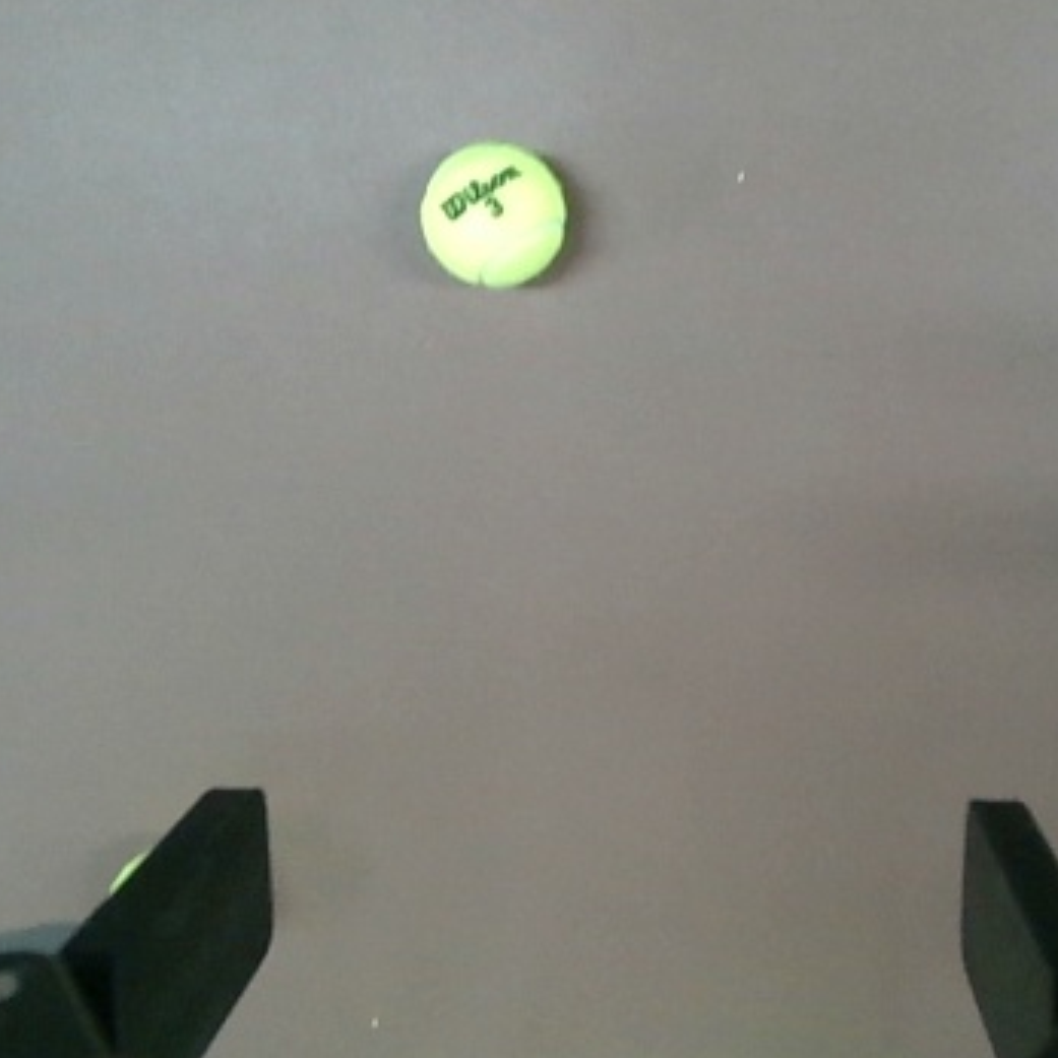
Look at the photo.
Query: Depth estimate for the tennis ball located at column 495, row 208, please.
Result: 54.4 centimetres
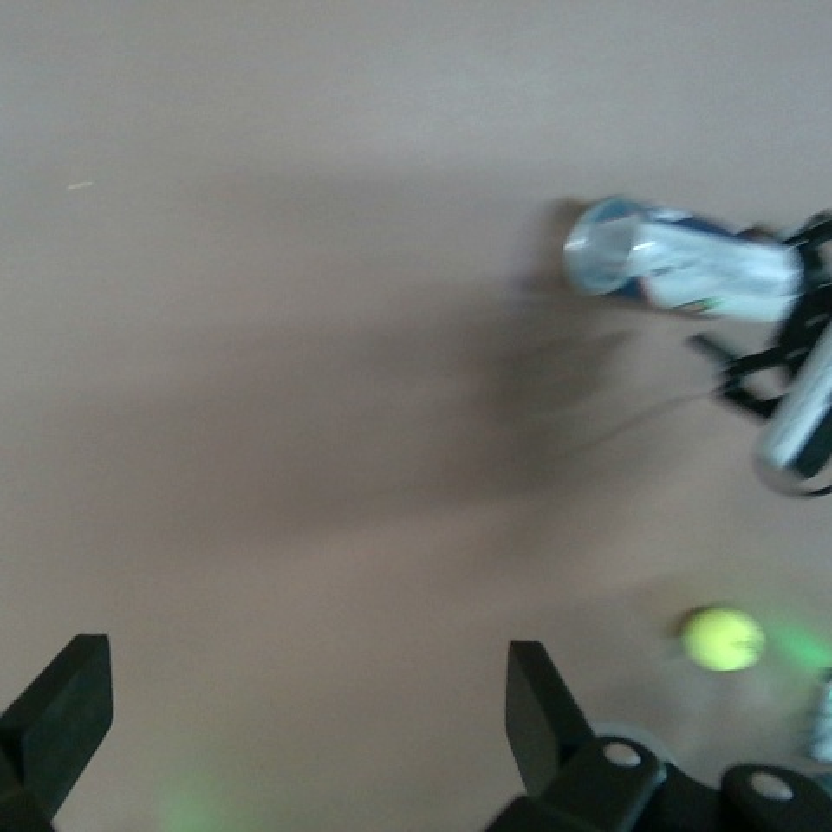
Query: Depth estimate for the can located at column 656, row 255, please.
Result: 45.2 centimetres
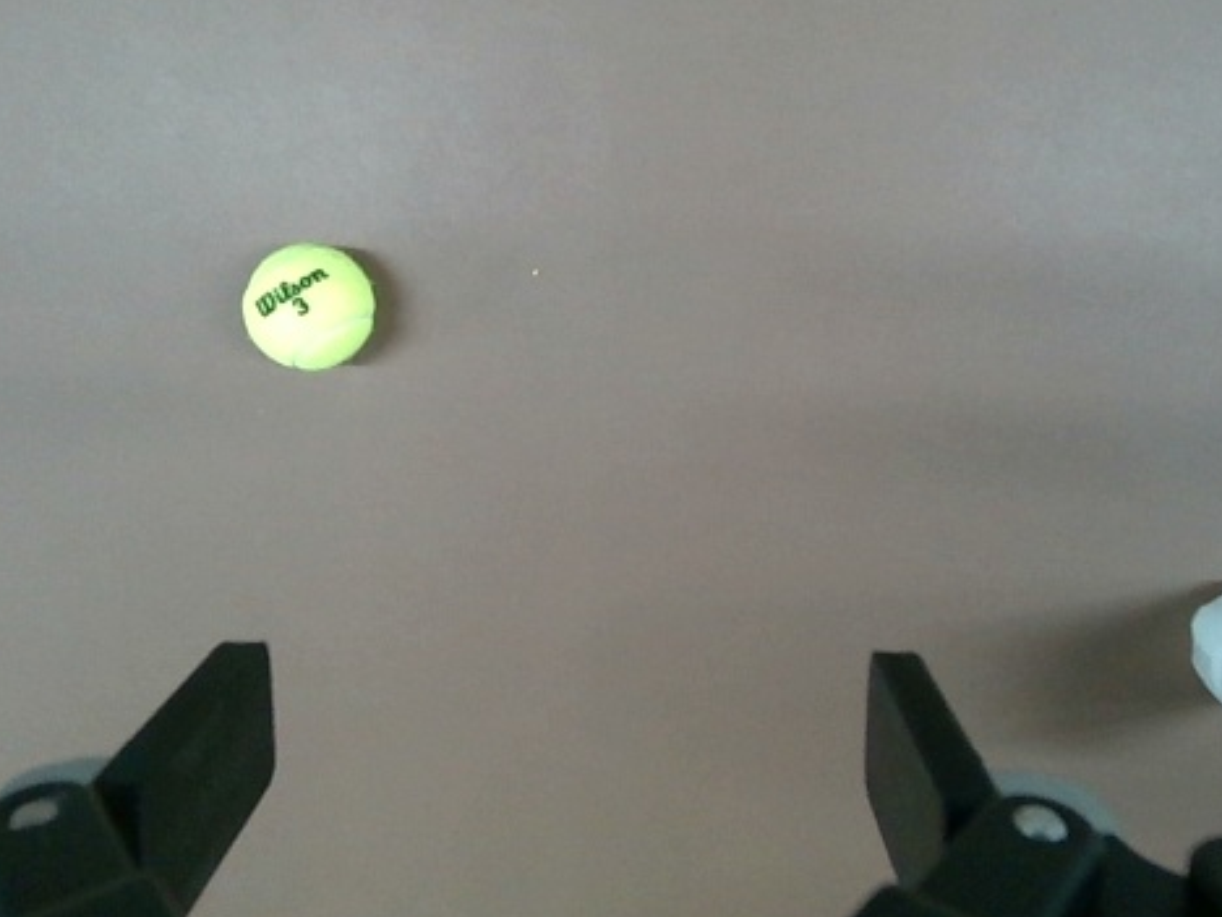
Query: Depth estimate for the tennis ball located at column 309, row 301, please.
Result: 52.5 centimetres
